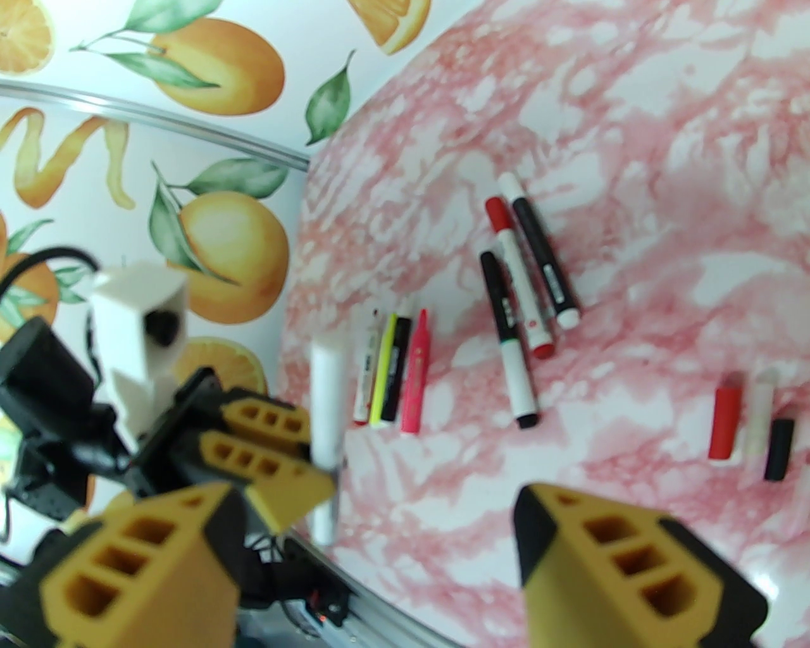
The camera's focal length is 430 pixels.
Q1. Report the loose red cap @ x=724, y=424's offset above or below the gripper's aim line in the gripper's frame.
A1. 36 mm down

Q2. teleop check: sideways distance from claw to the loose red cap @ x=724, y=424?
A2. 170 mm right

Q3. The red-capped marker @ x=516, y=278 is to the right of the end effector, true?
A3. yes

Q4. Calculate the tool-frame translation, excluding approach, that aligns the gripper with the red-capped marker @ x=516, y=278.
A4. 96 mm right, 33 mm down

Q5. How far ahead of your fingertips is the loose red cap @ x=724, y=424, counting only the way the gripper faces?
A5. 45 mm

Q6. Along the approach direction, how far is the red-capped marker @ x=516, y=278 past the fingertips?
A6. 214 mm

